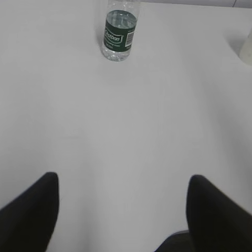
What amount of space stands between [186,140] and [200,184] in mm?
324

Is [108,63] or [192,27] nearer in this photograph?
[108,63]

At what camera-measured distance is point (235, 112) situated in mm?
482

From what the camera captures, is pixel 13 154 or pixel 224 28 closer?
pixel 13 154

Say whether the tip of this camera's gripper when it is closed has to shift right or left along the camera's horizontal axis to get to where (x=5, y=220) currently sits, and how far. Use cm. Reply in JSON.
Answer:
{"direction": "left", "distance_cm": 3.6}

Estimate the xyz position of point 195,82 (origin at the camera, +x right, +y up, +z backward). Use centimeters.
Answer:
(13.7, 8.6, -51.5)

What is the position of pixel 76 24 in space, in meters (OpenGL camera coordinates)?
(-0.111, 0.227, -0.570)

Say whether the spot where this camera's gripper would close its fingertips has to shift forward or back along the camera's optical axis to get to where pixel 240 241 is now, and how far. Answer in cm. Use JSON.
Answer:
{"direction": "back", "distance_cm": 4.7}

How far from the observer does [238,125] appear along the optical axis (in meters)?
0.463

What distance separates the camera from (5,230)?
74 millimetres

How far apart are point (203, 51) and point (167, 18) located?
0.138m

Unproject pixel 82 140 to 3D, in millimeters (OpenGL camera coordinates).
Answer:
(-66, -22, -393)

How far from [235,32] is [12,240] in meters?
0.709

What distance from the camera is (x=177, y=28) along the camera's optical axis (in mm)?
623

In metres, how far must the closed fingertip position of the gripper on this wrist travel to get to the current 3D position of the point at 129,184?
0.248

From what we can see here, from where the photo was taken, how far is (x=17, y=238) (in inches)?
3.00

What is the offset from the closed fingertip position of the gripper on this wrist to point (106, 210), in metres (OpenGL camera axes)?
(-0.025, -0.081, -0.216)

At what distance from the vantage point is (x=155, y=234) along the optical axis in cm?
33.0

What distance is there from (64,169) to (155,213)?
5.39 inches

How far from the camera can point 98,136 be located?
403mm

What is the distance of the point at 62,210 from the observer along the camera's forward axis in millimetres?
329

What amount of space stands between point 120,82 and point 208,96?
17.1cm

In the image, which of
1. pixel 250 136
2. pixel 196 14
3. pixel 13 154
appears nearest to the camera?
pixel 13 154

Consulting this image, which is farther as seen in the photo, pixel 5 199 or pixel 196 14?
pixel 196 14

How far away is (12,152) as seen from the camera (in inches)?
14.32

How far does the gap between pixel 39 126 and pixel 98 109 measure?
99 millimetres

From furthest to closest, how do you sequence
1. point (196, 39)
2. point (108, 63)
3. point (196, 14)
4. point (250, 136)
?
point (196, 14), point (196, 39), point (108, 63), point (250, 136)
